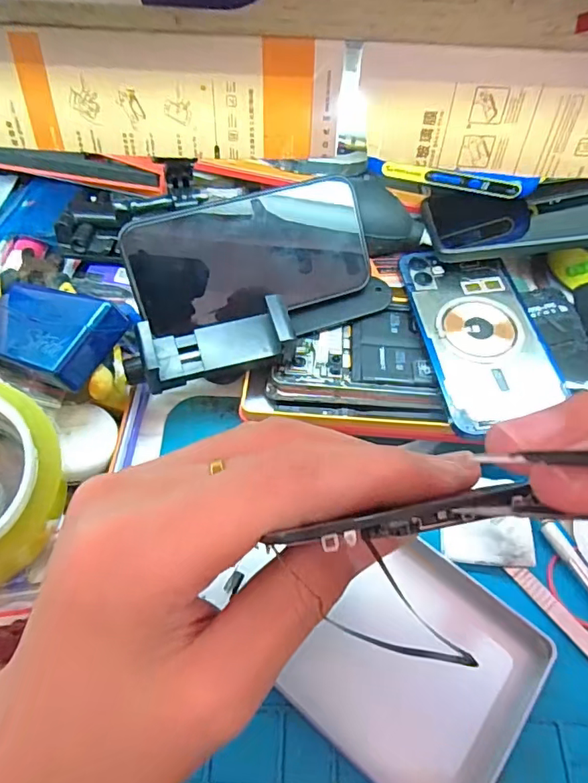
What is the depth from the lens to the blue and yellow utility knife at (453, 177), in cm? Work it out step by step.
Edge pixels: (366, 168), (536, 190)
True size parallel to the image plane ~ 11.3 cm
Apparent size = sqrt((536 - 366)**2 + (190 - 168)**2) = 171 px
Focal length ~ 510 px
Distance from the camera = focal length * true size / apparent size = 510 * 11.3 / 171 = 33.7 cm
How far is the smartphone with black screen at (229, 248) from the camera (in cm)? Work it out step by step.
Edge pixels: (130, 283), (363, 231)
True size parallel to the image plane ~ 14.5 cm
Apparent size = sqrt((363 - 130)**2 + (283 - 231)**2) = 239 px
Distance from the camera = focal length * true size / apparent size = 510 * 14.5 / 239 = 30.9 cm
